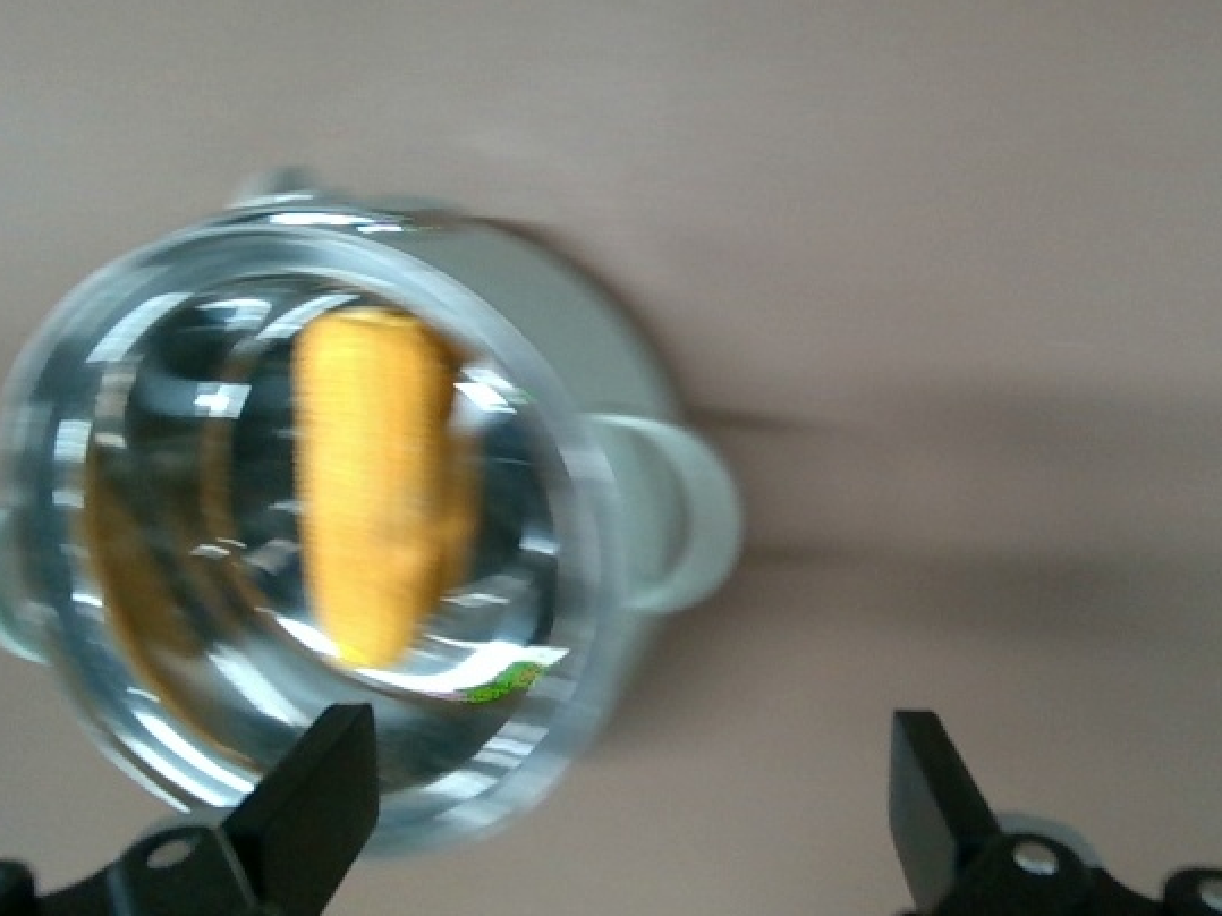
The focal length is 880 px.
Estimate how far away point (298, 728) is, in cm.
37.0
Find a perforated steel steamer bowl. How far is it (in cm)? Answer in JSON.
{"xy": [137, 543], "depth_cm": 35.9}
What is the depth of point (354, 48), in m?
0.412
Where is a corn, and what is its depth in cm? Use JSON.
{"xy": [384, 470], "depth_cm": 35.5}
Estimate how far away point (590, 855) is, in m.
0.469
